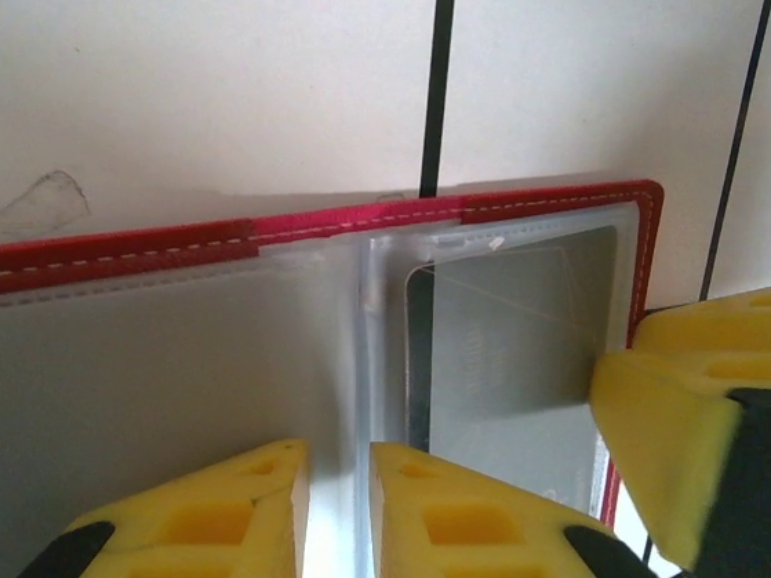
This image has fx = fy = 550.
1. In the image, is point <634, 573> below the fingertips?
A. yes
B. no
A
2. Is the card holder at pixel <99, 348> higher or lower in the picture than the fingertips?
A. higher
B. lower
A
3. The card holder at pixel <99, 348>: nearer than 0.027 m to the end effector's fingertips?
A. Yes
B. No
B
